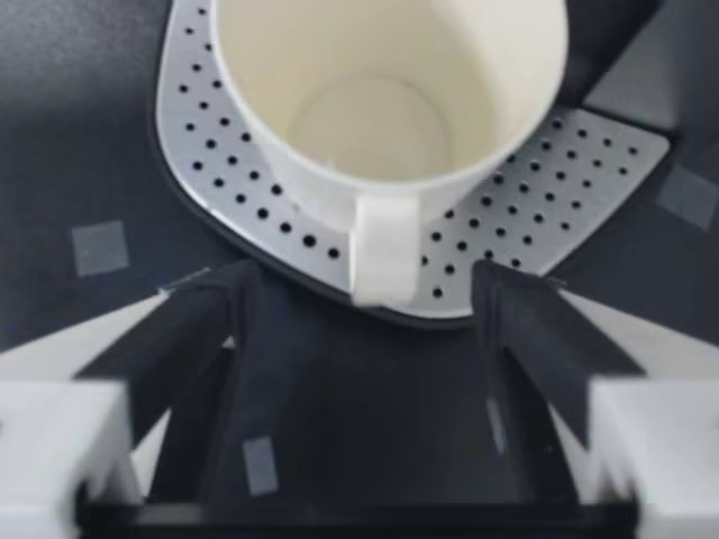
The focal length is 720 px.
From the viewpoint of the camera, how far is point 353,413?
26.2cm

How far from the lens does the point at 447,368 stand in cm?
26.6

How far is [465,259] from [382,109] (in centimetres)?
5.8

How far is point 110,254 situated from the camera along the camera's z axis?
0.878 feet

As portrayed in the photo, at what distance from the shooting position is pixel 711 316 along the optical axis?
10.71 inches

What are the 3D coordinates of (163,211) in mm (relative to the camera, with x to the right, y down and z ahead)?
(-73, -26, 271)

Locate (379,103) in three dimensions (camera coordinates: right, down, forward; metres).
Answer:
(0.008, -0.060, 0.244)

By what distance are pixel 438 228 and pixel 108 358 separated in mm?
175

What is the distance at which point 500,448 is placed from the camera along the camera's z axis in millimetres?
261

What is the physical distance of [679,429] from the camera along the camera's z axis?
0.062 metres

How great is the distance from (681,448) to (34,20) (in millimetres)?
294

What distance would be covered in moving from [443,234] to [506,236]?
0.021m

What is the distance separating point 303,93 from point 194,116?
0.127 ft

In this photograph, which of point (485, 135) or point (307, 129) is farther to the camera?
point (307, 129)

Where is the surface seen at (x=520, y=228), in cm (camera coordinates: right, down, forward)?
(5.6, -1.7, 24.2)

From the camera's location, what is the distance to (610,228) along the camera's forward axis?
250mm

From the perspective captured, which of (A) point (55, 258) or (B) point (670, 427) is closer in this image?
(B) point (670, 427)

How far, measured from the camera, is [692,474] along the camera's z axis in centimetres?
5.7

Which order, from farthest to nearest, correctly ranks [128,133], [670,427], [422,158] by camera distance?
[128,133], [422,158], [670,427]

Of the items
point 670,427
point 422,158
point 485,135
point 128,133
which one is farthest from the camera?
point 128,133

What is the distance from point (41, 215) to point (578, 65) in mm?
200

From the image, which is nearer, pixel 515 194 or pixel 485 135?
pixel 485 135

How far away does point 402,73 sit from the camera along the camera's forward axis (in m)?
0.238
